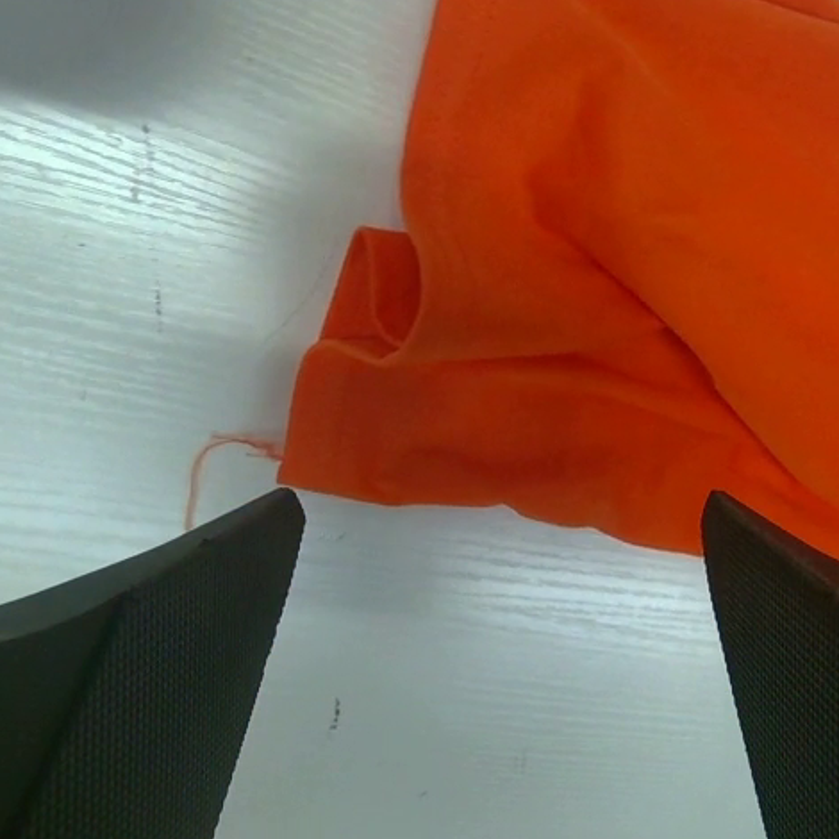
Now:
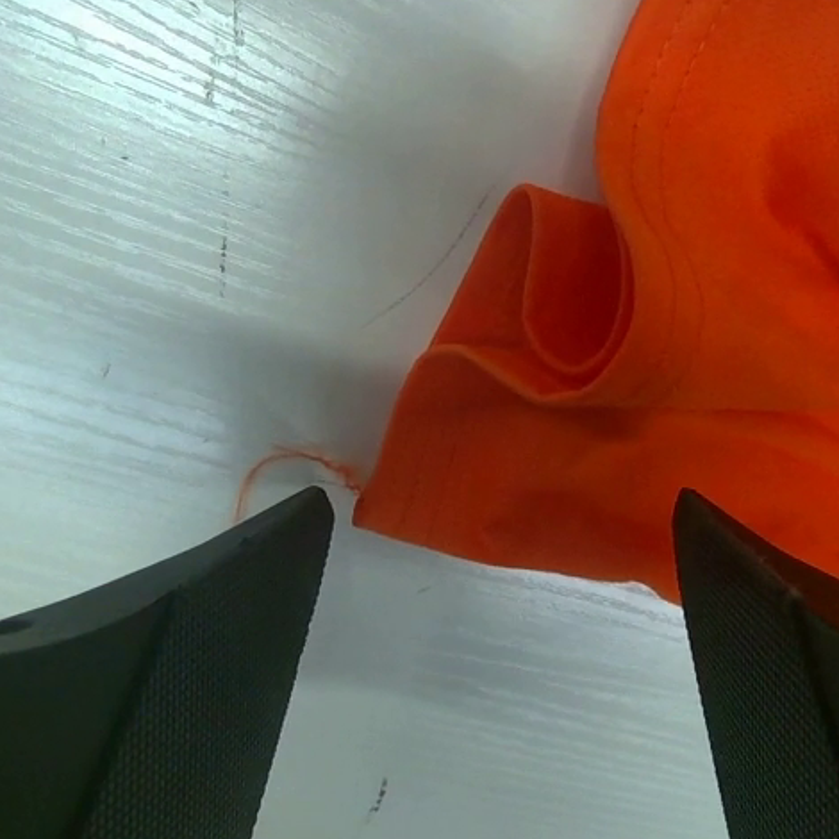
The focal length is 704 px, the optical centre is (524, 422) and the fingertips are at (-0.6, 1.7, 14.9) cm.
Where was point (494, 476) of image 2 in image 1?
[375, 434]
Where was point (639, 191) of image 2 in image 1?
[432, 222]
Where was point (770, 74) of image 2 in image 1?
[508, 133]
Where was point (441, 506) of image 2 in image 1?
[339, 461]
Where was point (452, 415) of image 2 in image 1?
[337, 393]
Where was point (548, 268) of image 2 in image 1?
[385, 280]
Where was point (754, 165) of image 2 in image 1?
[508, 193]
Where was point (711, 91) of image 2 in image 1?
[472, 150]
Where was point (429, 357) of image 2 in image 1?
[312, 353]
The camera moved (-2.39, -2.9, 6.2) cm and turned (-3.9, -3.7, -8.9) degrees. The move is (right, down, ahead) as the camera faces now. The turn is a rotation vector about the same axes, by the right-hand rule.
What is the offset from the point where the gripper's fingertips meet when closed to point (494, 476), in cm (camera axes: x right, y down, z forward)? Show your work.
In image 1: (375, 434)
Lens distortion: small
With the camera's turn undone = (375, 434) rotated by (3.9, 3.7, 8.9) degrees = (425, 367)
Disparity in y = 367 − 476 = -109 px
Pixels from centre = 367 − 422 = -55 px
Depth = (focal length × move down − pixels from centre × move ahead) ÷ disparity = (704 × (-2.9) − (-55) × 6.2) ÷ (-109) = (-2041.6 − (-341)) ÷ (-109) = -1700.6 ÷ (-109) = 15.6 cm
Right of the camera = (x − centre x) × depth ÷ focal length = (494 − 524) × 15.6 ÷ 704 = -0.7 cm
Down from the camera = (y − centre y) × depth ÷ focal length = (476 − 422) × 15.6 ÷ 704 = 1.2 cm
From the fingertips = (right, down, depth) − fingertips = (-0.7, 1.2, 15.6) − (-0.6, 1.7, 14.9) = (-0.1, -0.5, 0.7) cm
Is that point where the fingertips would close? maybe
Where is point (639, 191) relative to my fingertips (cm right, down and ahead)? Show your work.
In image 1: (432, 222)
Lens distortion: small
With the camera's turn undone = (432, 222) rotated by (3.9, 3.7, 8.9) degrees = (512, 162)
Disparity in x = 512 − 639 = -127 px
Pixels from centre = 512 − 524 = -12 px
Depth = (focal length × move right − pixels from centre × move ahead) ÷ disparity = (704 × (-2.39) − (-12) × 6.2) ÷ (-127) = (-1682.56 − (-74.4)) ÷ (-127) = -1608.16 ÷ (-127) = 12.7 cm
Right of the camera = (x − centre x) × depth ÷ focal length = (639 − 524) × 12.7 ÷ 704 = 2.1 cm
Down from the camera = (y − centre y) × depth ÷ focal length = (191 − 422) × 12.7 ÷ 704 = -4.2 cm
From the fingertips = (right, down, depth) − fingertips = (2.1, -4.2, 12.7) − (-0.6, 1.7, 14.9) = (2.7, -5.9, -2.2) cm
Is that point where the fingertips would close? no
